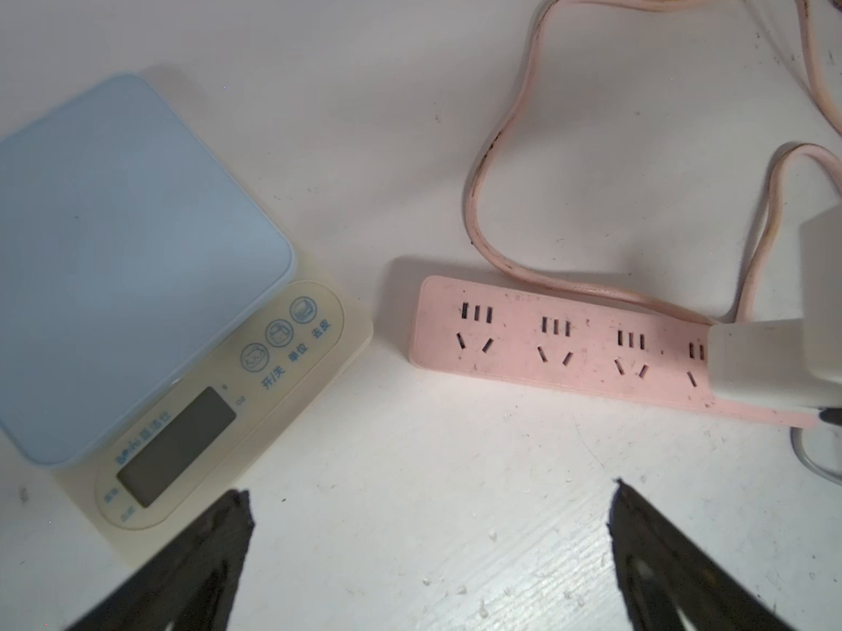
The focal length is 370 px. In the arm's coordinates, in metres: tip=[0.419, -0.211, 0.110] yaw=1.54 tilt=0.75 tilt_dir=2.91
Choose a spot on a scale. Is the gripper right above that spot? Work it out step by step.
Scale: pixel (132, 316)
Spot straight below the gripper: (388, 455)
Error right in the image ≈ -0.112 m
Error up in the image ≈ 0.058 m
Image right, in the arm's axes = (cos(yaw), sin(yaw)) = (cos(1.54), sin(1.54)) = (0.031, 1.000)
Image up, in the arm's axes = (-sin(yaw), cos(yaw)) = (-1.000, 0.031)
Move = error right × image right + error up × image up = -0.112 × (0.031, 1.000) + 0.058 × (-1.000, 0.031) = (-0.061, -0.110) m
Target = tip + move = (0.419, -0.211) + (-0.061, -0.110) = (0.358, -0.321) m
Distance to move = √((-0.061)² + (-0.110)²) = 0.126 m
Lined up (within 0.02 m)? 0.126 ≥ 0.02, so no
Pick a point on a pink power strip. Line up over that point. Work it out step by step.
Pink power strip: pixel (491, 333)
Spot straight below the gripper: (388, 455)
Error right in the image ≈ 0.047 m
Error up in the image ≈ 0.055 m
Image right, in the arm's axes = (cos(yaw), sin(yaw)) = (cos(1.54), sin(1.54)) = (0.031, 1.000)
Image up, in the arm's axes = (-sin(yaw), cos(yaw)) = (-1.000, 0.031)
Move = error right × image right + error up × image up = 0.047 × (0.031, 1.000) + 0.055 × (-1.000, 0.031) = (-0.054, 0.049) m
Target = tip + move = (0.419, -0.211) + (-0.054, 0.049) = (0.365, -0.162) m
Distance to move = √((-0.054)² + 0.049²) = 0.073 m
Lined up before moving (within 0.02 m)? 0.073 ≥ 0.02, so no
